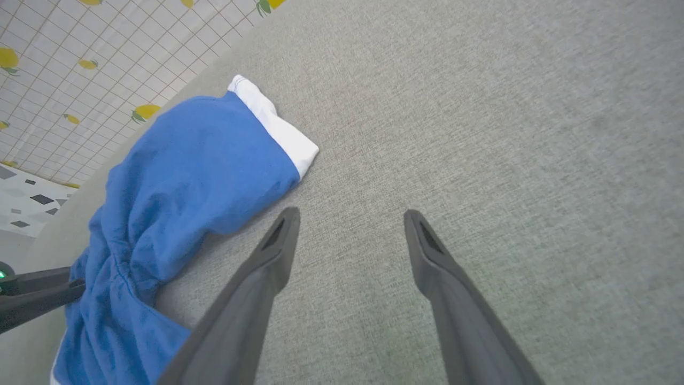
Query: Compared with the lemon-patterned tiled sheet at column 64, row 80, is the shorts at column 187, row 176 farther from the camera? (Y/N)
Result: N
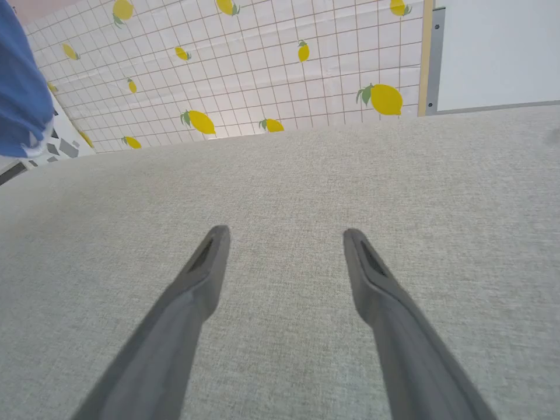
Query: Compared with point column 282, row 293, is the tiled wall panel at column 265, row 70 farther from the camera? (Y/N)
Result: Y
